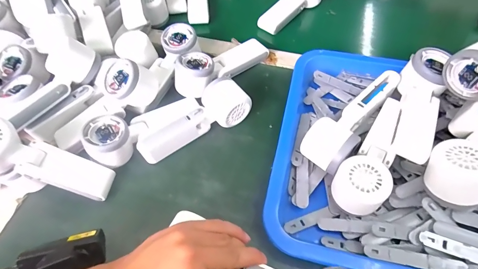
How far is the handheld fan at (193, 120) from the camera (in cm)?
41.6
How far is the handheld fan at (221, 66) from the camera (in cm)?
47.5
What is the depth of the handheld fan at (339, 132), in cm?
39.2
